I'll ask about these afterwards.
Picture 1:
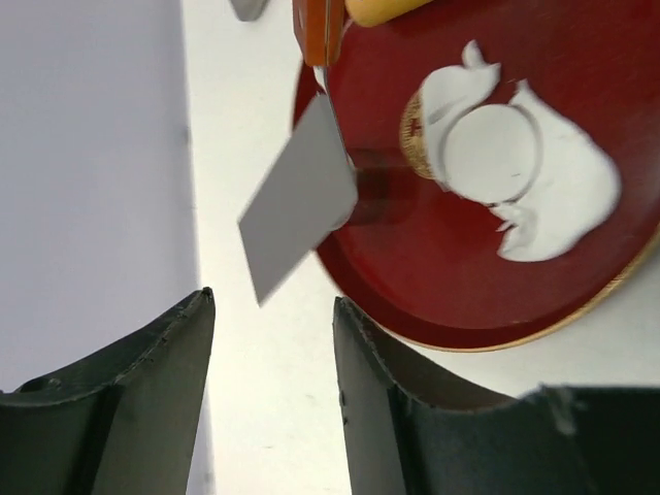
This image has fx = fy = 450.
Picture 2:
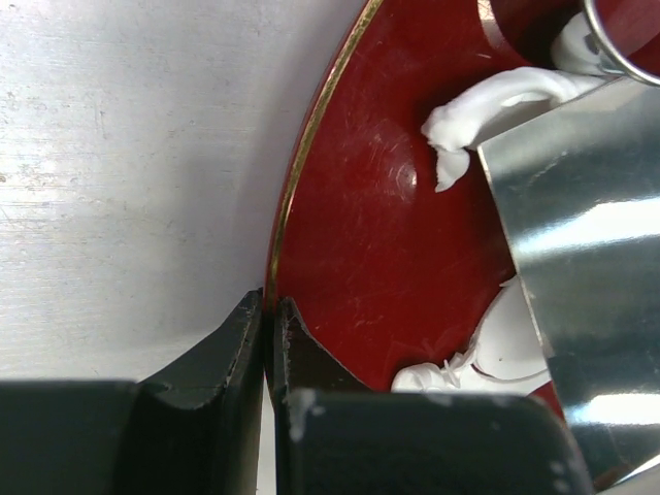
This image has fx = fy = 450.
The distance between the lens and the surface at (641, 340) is 15.8 cm.
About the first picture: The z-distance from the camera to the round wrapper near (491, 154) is 28.9 cm.
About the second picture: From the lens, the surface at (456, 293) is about 17.6 cm away.
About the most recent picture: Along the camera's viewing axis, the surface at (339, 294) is 15.6 cm out.
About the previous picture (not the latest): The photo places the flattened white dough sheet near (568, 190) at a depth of 25.5 cm.
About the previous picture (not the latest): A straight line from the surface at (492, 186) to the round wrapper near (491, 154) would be 2.0 cm long.
